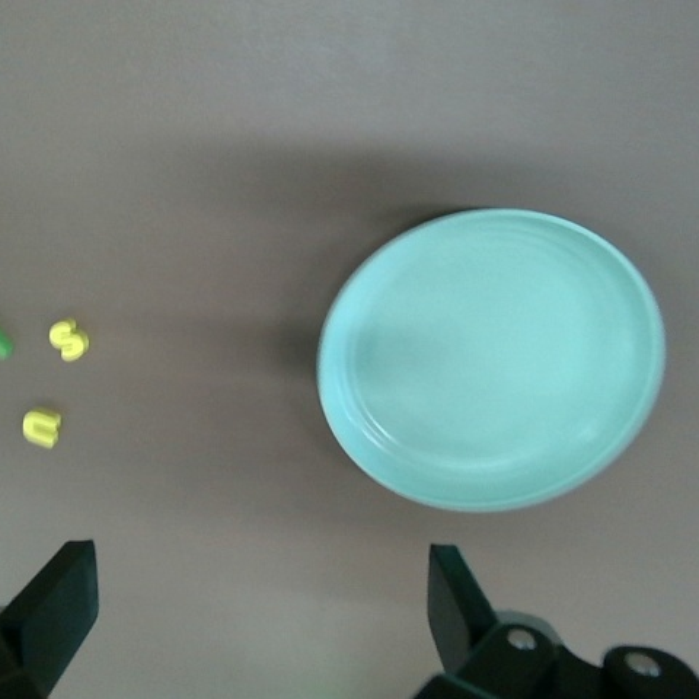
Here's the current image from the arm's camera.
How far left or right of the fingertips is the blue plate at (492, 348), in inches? About 5.1 in right, I think.
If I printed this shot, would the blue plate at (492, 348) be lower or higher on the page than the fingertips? The blue plate at (492, 348) is higher in the shot.
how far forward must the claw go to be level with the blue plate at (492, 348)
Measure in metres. 0.192 m along the approach axis.
